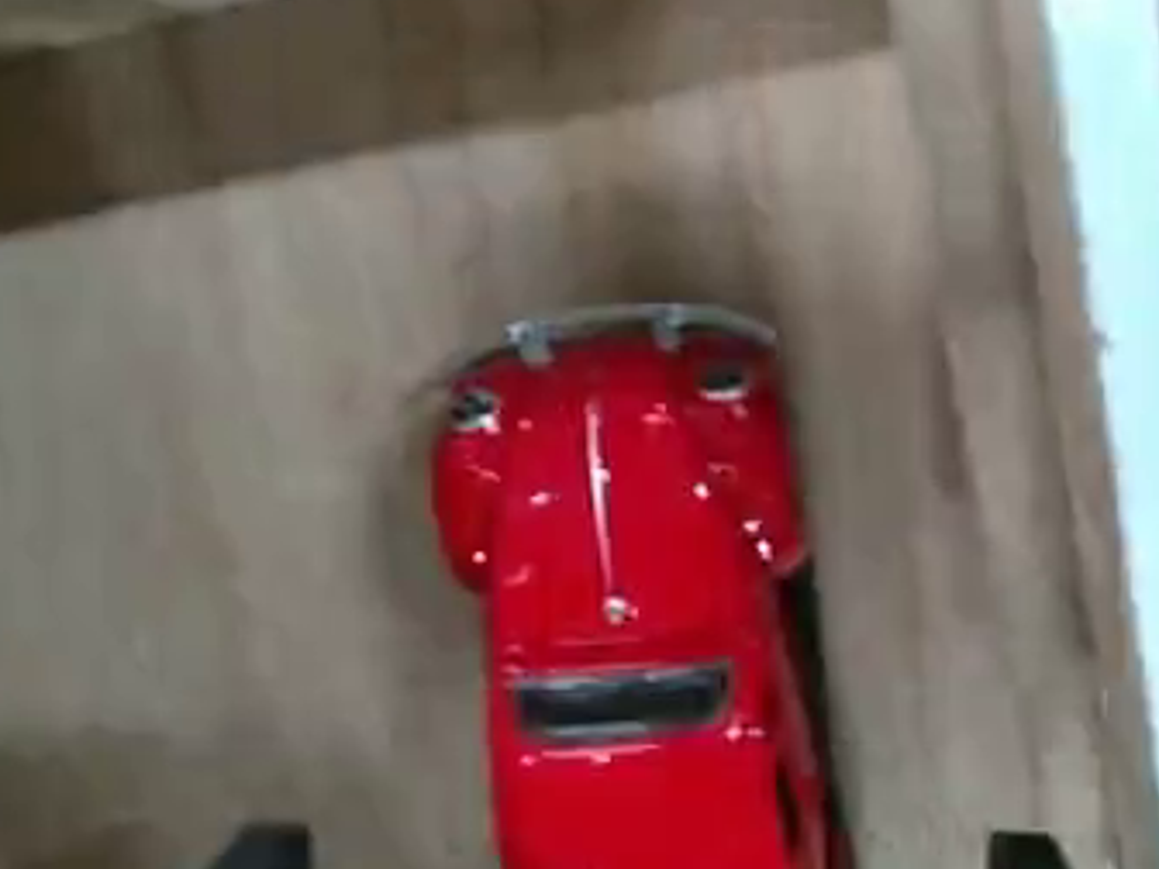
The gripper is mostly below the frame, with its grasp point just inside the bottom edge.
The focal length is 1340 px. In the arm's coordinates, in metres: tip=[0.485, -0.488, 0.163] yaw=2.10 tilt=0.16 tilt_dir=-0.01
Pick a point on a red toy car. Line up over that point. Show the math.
Red toy car: pixel (636, 708)
Going straight down, the gripper lands at: (656, 866)
Offset right in the picture ≈ -0.002 m
Offset up in the picture ≈ 0.019 m
Picture right, in the arm's axes = (cos(yaw), sin(yaw)) = (cos(2.10), sin(2.10)) = (-0.505, 0.863)
Picture up, in the arm's axes = (-sin(yaw), cos(yaw)) = (-0.863, -0.505)
Move = offset right × picture right + offset up × picture up = -0.002 × (-0.505, 0.863) + 0.019 × (-0.863, -0.505) = (-0.015, -0.011) m
New position = tip + move = (0.485, -0.488) + (-0.015, -0.011) = (0.470, -0.499) m
Distance to move = √((-0.015)² + (-0.011)²) = 0.019 m
Lined up already (within 0.02 m)? 0.019 < 0.02, so yes
